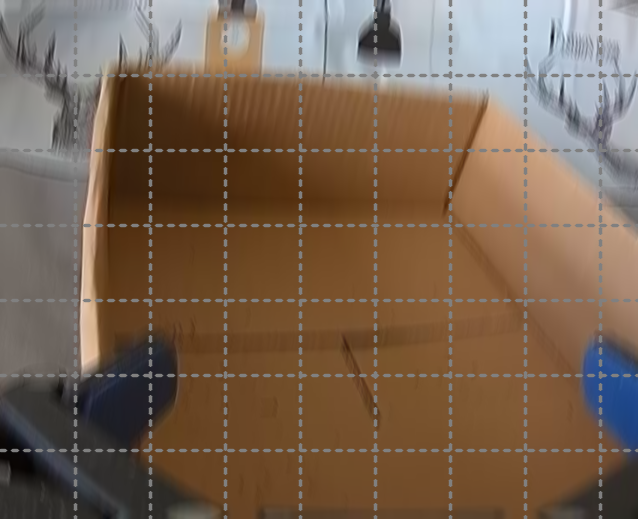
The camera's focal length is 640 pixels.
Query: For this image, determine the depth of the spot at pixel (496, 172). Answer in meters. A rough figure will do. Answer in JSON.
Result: {"result_m": 0.46}
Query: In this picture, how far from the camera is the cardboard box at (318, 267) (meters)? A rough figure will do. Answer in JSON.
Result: {"result_m": 0.43}
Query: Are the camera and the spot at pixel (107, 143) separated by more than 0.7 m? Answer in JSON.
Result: {"result": false}
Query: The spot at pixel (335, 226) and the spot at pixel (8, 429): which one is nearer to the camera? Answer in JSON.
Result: {"result": "spot at pixel (8, 429)"}
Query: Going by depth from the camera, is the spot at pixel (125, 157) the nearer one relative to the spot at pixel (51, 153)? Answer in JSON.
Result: {"result": true}
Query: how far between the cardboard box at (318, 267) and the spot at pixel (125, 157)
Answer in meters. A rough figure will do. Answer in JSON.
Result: {"result_m": 0.15}
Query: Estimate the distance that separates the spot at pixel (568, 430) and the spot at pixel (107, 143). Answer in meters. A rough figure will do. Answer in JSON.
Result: {"result_m": 0.30}
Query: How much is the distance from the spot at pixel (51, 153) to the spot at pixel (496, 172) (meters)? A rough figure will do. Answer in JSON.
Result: {"result_m": 0.37}
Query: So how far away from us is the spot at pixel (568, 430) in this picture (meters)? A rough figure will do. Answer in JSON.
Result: {"result_m": 0.34}
